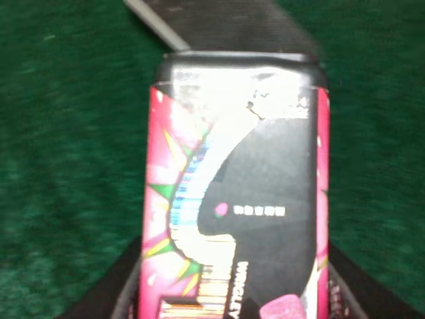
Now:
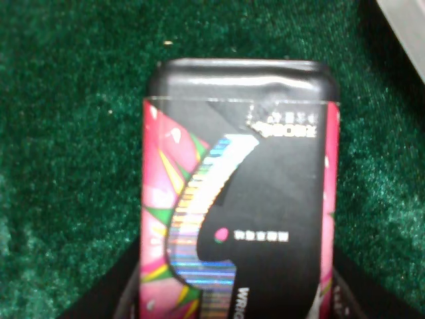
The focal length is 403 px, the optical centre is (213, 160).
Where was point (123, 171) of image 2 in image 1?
[34, 99]
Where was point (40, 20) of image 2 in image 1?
out of view
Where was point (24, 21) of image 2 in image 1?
out of view
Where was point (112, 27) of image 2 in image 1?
[20, 35]
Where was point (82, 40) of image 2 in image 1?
[8, 43]
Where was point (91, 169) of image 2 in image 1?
[20, 100]
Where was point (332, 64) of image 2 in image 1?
[121, 36]
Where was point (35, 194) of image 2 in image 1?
out of view
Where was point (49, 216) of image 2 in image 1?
[4, 125]
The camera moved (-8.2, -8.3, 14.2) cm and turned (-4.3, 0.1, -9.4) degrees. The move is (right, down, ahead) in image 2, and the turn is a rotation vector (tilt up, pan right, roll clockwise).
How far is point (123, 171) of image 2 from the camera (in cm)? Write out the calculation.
In image 1: (34, 99)
Lens distortion: small
Without the rotation = (34, 99) rotated by (4.3, -0.1, 9.4) degrees = (45, 39)
Disparity in y = 39 - 171 = -132 px
Pixels from centre = 39 - 160 = -121 px
Depth = (focal length · move down - pixels from centre · move ahead) / disparity = (403 · (-8.3) - (-121) · 14.2) / (-132) = (-3344.9 - (-1718.2)) / (-132) = -1626.7 / (-132) = 12.3 cm
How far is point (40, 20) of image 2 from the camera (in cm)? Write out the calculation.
In image 1: out of view, so can't triangulate
Depth by eye ≈ 12.0 cm
